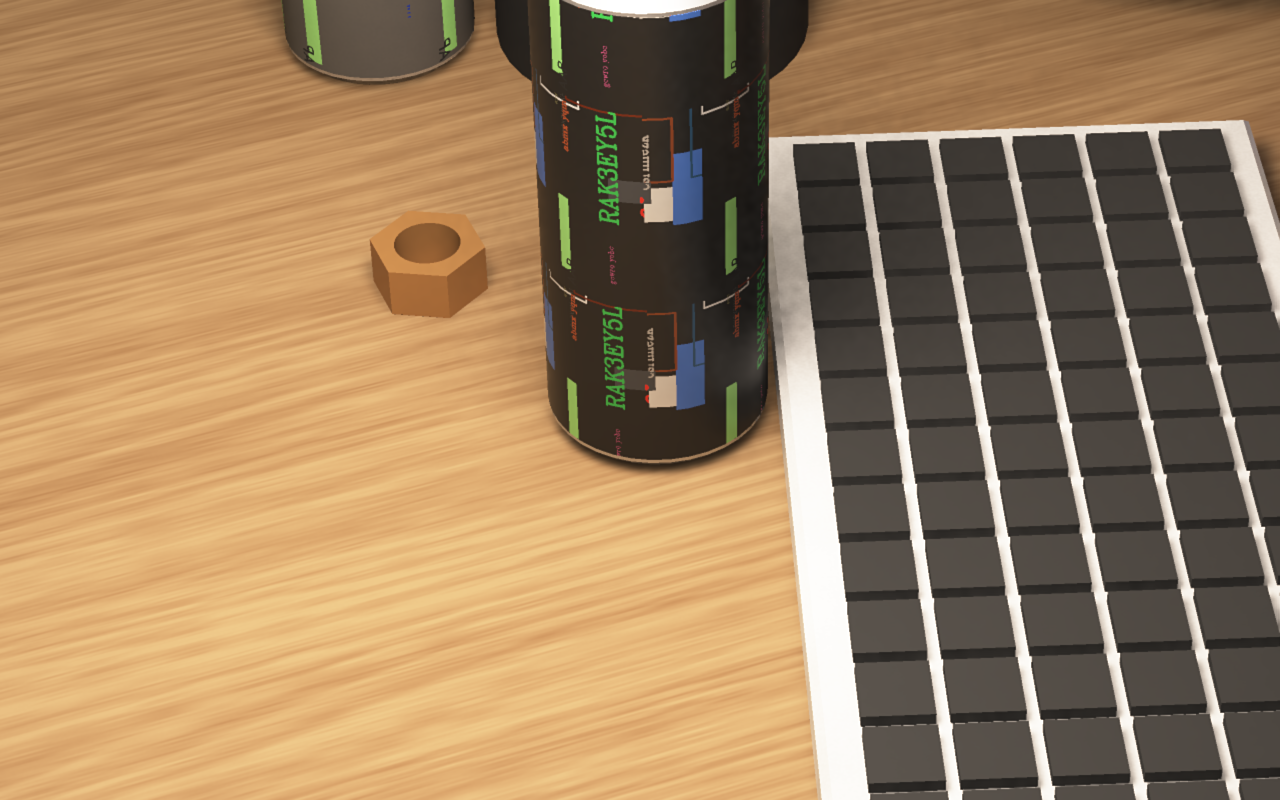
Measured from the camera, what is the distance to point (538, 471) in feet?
2.51

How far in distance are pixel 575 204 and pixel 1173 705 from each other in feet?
0.56

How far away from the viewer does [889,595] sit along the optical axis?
0.71 m

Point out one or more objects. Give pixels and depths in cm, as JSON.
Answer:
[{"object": "nut", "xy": [429, 264], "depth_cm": 80.6}]

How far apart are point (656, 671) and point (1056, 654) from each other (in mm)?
88

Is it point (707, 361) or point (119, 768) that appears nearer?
point (119, 768)

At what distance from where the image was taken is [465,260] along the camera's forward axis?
0.81 meters

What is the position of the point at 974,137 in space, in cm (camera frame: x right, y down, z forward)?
(8.7, -6.8, 84.1)

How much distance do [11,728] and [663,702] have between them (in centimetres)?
14.2

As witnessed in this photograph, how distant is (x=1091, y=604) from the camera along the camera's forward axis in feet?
2.31

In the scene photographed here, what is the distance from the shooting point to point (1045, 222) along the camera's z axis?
2.661 feet

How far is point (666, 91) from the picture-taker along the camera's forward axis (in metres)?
0.69

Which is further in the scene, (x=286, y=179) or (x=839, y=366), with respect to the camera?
(x=286, y=179)

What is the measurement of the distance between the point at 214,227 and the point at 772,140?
5.80 inches

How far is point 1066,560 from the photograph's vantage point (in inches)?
28.10

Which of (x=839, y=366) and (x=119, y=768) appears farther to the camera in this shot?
(x=839, y=366)

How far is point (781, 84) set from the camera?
2.908ft

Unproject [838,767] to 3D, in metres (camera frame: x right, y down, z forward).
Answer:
(0.041, 0.076, 0.672)
